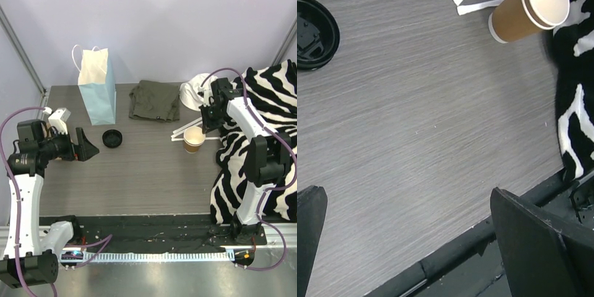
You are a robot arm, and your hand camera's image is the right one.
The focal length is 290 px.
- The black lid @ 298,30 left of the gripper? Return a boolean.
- true
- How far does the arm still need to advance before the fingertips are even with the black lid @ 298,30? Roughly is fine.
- 10in
